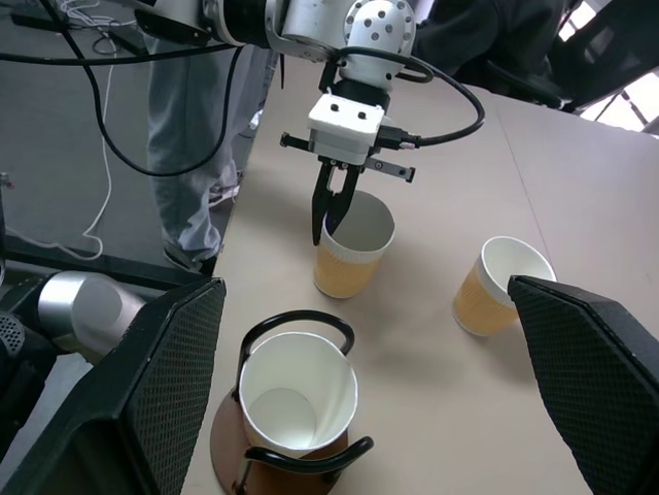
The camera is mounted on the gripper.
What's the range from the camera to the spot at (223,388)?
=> 326 millimetres
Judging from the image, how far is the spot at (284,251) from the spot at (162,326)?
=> 354 millimetres
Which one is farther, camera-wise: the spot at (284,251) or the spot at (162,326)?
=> the spot at (284,251)
